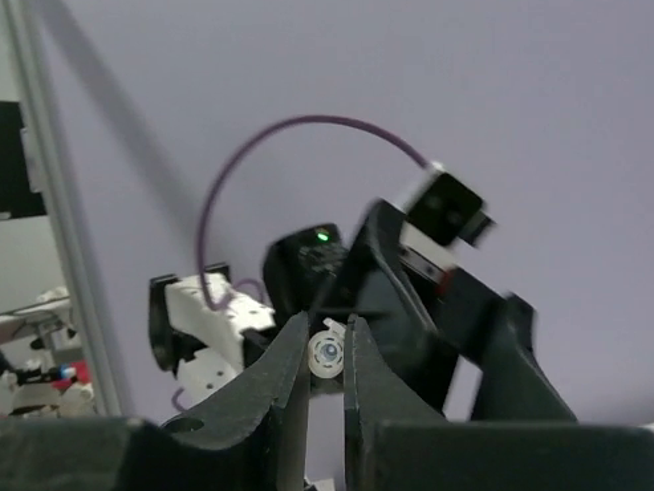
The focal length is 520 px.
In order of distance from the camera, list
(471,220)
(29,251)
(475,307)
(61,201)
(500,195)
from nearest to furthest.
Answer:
(475,307)
(471,220)
(61,201)
(500,195)
(29,251)

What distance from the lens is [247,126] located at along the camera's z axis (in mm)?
785

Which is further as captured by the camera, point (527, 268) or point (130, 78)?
point (527, 268)

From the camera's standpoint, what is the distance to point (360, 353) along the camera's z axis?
0.366 ft

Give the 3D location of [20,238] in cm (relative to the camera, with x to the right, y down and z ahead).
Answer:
(-127.4, -3.0, 220.6)

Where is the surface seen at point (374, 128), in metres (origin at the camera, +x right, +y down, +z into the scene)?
(0.072, -0.176, 0.785)

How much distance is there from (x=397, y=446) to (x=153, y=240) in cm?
79.7

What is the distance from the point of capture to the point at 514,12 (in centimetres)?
79.6

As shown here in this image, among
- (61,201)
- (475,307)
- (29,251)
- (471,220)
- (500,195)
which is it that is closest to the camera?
(475,307)

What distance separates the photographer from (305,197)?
793mm

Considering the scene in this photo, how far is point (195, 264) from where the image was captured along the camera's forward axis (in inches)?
31.20

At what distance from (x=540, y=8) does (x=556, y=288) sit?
44.3 cm

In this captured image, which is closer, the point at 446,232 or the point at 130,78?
the point at 446,232

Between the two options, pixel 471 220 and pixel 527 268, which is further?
pixel 527 268

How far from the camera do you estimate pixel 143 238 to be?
786 mm

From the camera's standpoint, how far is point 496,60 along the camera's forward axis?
800mm

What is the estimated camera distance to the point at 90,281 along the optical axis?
0.780 metres

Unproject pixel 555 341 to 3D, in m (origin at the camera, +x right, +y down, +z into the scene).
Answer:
(0.382, 0.161, 0.849)

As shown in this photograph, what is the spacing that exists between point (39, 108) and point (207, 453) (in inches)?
32.78

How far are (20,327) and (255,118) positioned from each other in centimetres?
60.1

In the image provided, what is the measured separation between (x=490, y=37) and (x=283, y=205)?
0.409 metres

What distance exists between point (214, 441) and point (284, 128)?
745 millimetres

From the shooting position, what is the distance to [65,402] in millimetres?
1152
